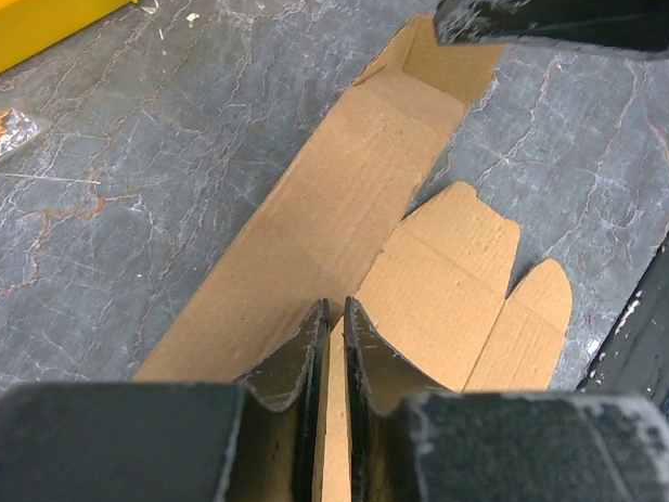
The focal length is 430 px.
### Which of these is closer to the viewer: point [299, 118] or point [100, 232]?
When point [299, 118] and point [100, 232] are compared by distance to the camera, the closer is point [100, 232].

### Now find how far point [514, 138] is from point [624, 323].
The real-world distance between point [624, 323] and point [514, 138] is approximately 15.6 centimetres.

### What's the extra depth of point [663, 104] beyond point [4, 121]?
Along the optical axis, point [663, 104] lies beyond point [4, 121] by 12.6 centimetres.

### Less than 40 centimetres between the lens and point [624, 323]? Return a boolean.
true

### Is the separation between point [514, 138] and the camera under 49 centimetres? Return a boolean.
true

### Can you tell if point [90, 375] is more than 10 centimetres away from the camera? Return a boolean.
true

